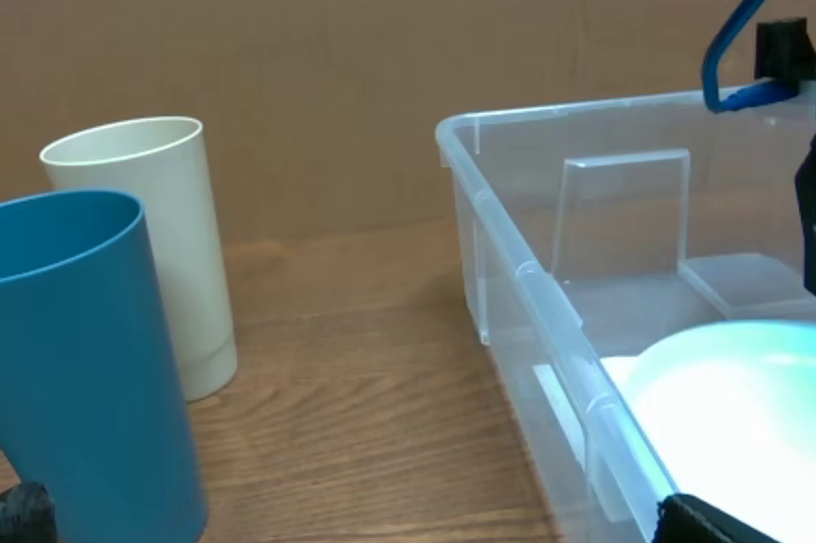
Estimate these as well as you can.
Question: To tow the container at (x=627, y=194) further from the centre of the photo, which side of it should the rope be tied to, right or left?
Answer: Right.

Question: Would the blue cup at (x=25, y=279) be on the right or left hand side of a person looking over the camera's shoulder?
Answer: Left.

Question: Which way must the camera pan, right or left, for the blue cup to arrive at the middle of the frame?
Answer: Left.

